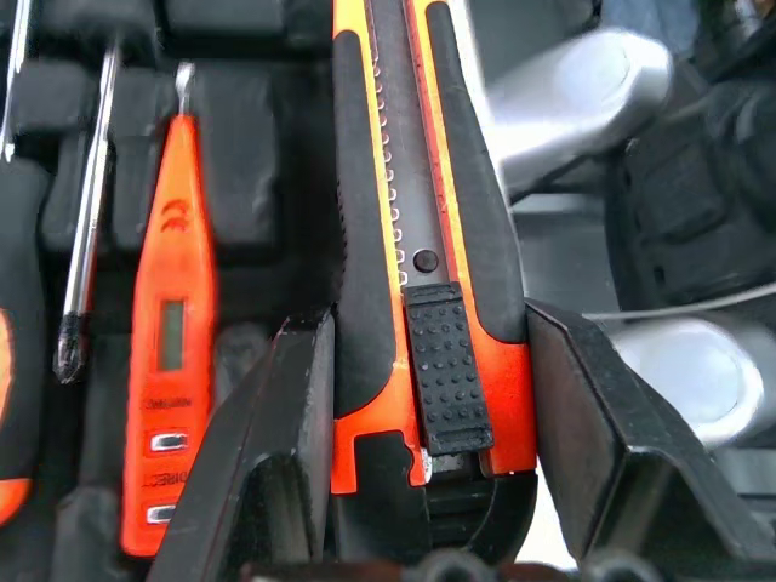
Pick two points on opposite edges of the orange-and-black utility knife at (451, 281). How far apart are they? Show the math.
Real size ≈ 3.6 cm
Edge pixels: (343, 281), (520, 281)
Apparent size = 520 − 343 = 177 px
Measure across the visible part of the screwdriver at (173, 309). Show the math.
Real size ≈ 1.8 cm
Edge pixels: (134, 308), (215, 312)
Apparent size = √((215 − 134)² + (312 − 308)²) = 81 px
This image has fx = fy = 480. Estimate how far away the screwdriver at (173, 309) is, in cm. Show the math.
Depth = focal length × real size ÷ apparent size = 480 × 1.8 ÷ 81 = 10.7 cm
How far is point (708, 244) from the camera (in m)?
0.30
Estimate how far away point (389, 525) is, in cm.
8.2
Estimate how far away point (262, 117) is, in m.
0.12
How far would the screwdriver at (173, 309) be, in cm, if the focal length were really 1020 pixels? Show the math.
Depth = focal length × real size ÷ apparent size = 1020 × 1.8 ÷ 81 = 22.7 cm
